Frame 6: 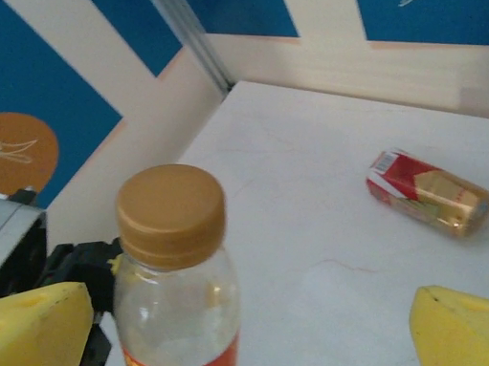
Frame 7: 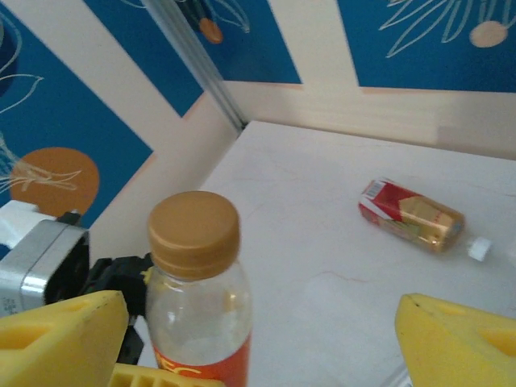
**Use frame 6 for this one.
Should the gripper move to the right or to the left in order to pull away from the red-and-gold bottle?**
left

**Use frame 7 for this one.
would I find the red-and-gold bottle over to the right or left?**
right

